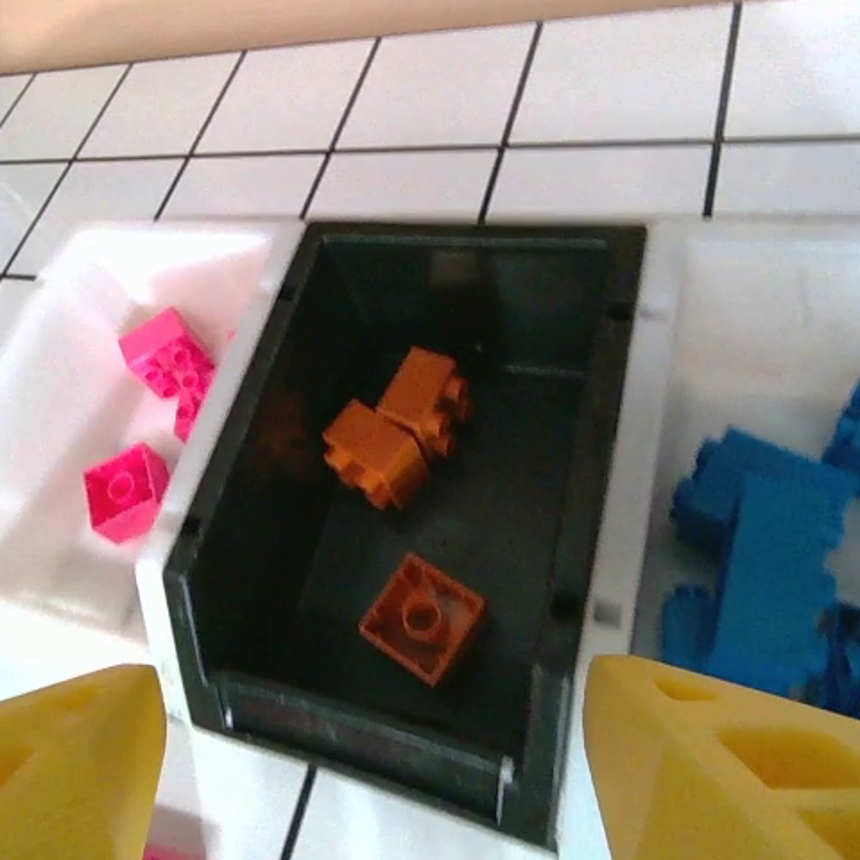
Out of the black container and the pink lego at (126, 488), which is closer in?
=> The black container
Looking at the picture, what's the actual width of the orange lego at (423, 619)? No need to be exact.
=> 3 cm
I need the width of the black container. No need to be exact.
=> 12 cm
